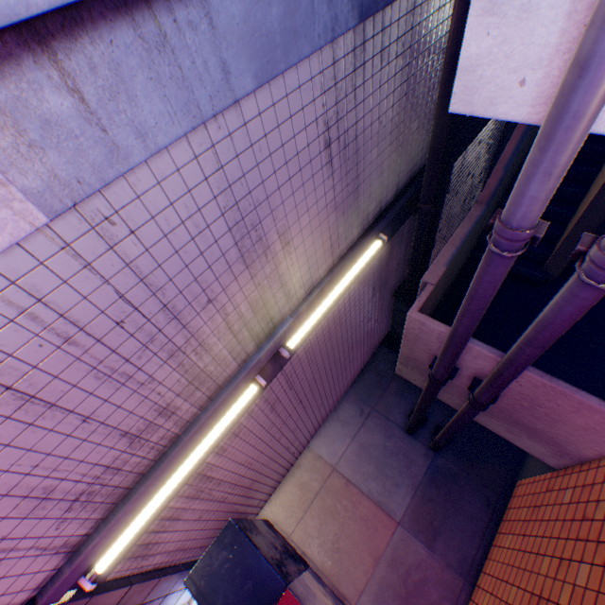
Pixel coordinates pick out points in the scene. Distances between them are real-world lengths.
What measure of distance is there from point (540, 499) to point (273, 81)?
6257 millimetres

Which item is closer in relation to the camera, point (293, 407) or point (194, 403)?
point (194, 403)

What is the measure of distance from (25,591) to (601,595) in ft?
15.4

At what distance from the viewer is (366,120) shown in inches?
116

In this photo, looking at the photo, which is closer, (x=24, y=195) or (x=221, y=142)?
(x=24, y=195)

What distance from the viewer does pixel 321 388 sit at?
5672 mm

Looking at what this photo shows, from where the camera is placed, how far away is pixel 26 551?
2.09m

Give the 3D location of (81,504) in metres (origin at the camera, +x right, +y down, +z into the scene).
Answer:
(-1.67, 1.53, 2.29)

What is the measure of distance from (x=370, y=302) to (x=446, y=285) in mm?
1357

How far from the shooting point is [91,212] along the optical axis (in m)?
1.49

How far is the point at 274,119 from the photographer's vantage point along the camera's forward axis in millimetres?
2096

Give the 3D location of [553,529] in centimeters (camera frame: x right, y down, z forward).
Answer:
(314, 284, 379)

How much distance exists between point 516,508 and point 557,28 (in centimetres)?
641

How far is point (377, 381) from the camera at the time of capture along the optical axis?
23.9 feet

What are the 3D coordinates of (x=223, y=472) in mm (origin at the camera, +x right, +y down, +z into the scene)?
(-1038, 2231, 3977)

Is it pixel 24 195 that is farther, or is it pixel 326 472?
pixel 326 472

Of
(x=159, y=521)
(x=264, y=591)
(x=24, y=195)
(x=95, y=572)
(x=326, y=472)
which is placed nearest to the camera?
(x=24, y=195)

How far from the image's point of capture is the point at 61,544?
7.61ft

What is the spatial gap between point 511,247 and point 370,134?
1877mm

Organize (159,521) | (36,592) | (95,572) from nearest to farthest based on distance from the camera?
(36,592), (95,572), (159,521)

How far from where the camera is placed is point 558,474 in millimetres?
4398

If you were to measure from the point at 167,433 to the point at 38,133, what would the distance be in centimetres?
239

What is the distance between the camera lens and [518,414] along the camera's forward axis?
413 cm
